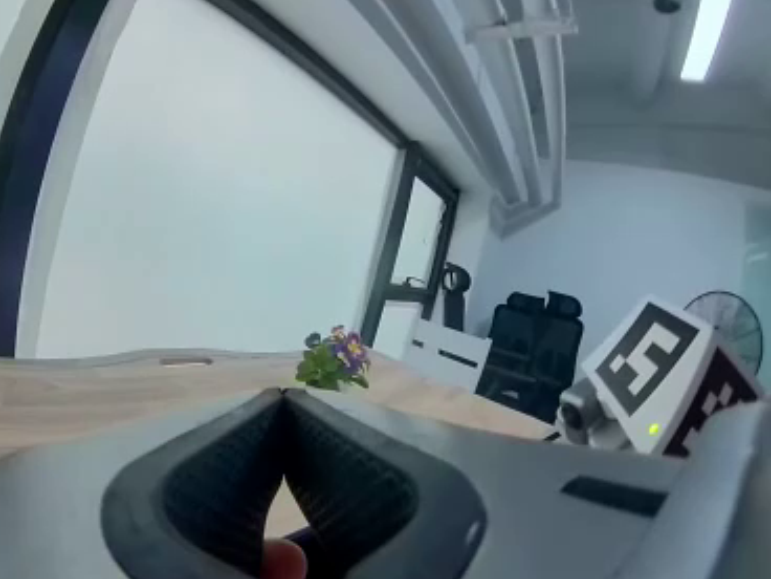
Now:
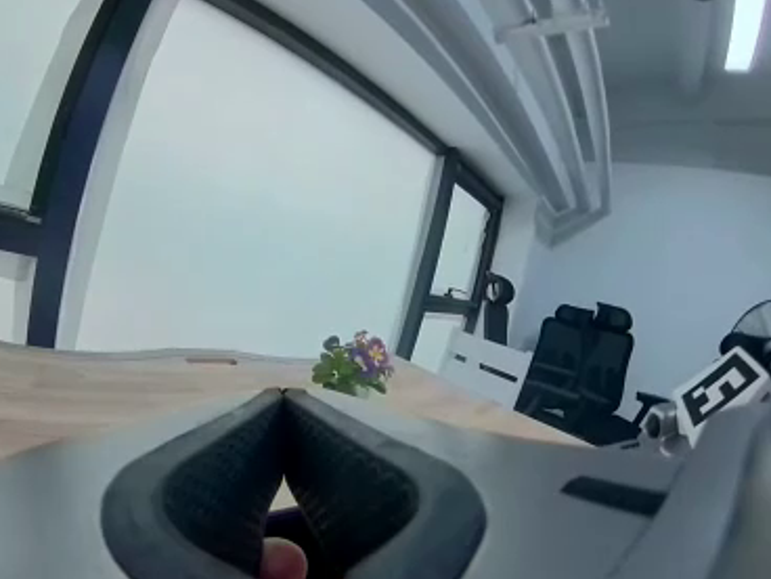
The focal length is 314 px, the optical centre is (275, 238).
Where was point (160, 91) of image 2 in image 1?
[124, 74]
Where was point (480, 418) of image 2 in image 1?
[457, 408]
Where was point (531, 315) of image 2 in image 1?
[483, 302]
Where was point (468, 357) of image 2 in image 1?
[426, 343]
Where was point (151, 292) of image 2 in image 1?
[115, 289]
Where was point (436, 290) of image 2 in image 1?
[396, 279]
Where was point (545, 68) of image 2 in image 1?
[510, 68]
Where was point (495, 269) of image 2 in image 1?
[451, 259]
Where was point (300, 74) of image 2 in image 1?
[269, 62]
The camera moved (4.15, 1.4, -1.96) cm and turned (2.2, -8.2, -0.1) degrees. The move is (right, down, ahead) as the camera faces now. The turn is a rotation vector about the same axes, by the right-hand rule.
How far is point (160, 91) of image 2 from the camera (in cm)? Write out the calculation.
Match in image 1: (124, 74)
Lens distortion: too large to triangulate
Depth by eye ≈ 86.0 cm
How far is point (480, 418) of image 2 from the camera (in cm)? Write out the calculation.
Match in image 1: (457, 408)
Lens distortion: too large to triangulate
Depth by eye ≈ 61.7 cm
